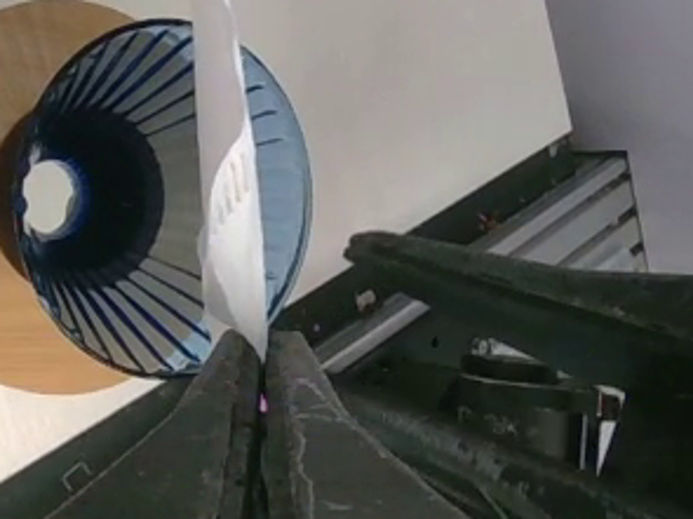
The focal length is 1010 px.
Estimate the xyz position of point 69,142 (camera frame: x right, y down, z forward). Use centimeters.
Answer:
(-8.8, -3.7, 31.1)

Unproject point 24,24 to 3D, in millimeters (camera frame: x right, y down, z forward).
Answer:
(-94, -68, 285)

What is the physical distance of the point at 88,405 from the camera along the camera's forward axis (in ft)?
1.550

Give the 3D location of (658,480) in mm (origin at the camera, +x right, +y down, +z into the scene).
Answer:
(61, 43, 204)

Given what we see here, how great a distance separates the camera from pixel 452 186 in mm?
651

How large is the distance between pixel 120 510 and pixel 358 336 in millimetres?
507

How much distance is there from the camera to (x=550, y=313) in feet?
0.609

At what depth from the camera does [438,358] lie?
61.6 cm

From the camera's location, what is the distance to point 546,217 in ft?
2.365

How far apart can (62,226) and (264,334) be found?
20.5cm

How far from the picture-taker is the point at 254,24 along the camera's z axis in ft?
1.739

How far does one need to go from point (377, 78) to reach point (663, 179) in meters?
0.294

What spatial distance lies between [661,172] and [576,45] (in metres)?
0.116

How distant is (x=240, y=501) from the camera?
0.286 ft

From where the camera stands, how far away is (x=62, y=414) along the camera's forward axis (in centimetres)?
46.3

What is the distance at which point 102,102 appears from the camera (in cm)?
29.1
